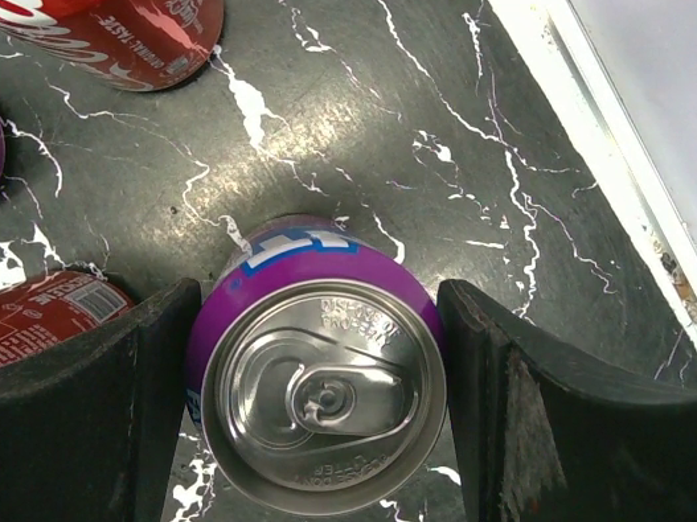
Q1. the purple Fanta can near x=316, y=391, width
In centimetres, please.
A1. 6 cm

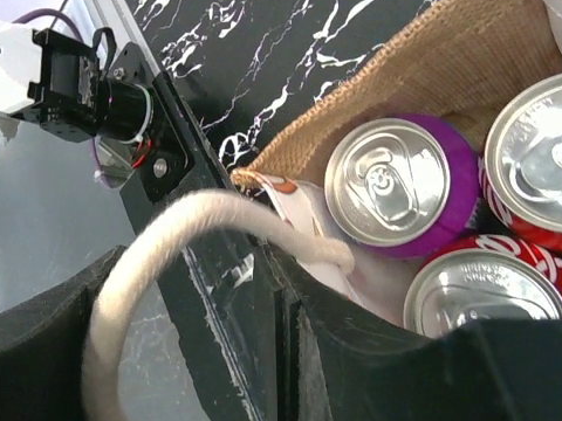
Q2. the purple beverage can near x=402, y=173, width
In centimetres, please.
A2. 6 cm

